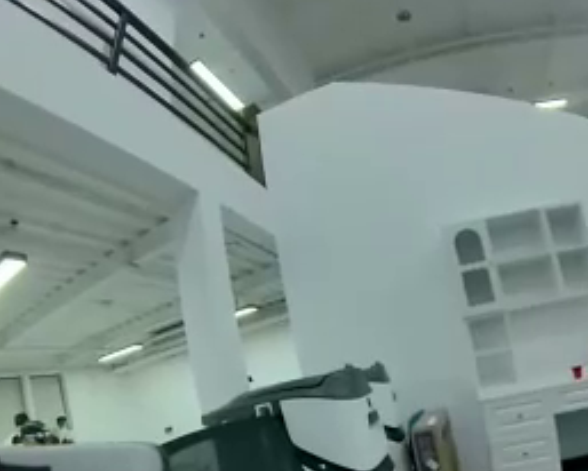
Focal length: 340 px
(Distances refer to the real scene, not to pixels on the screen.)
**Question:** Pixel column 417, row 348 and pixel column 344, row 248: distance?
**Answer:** Estimated: 0.95 meters.

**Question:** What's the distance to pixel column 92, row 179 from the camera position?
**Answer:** Estimated at 2.35 meters.

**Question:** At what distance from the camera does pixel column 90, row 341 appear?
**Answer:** Roughly 5.30 meters from the viewpoint.

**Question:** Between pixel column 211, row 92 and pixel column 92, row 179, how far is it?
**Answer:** Roughly 1.36 meters in a straight line.

